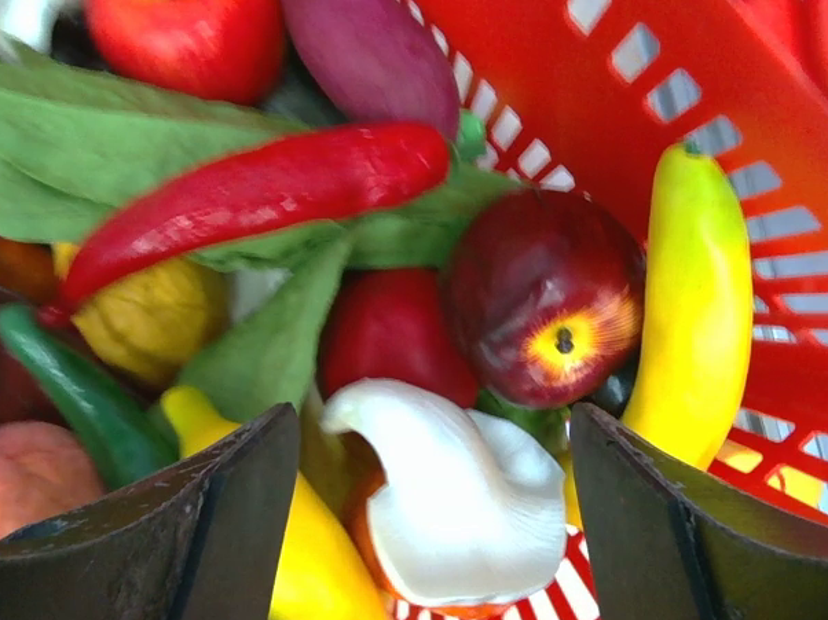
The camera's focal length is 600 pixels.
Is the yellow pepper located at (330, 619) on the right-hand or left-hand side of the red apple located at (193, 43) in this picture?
right
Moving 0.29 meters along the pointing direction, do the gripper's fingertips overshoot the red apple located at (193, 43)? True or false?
true
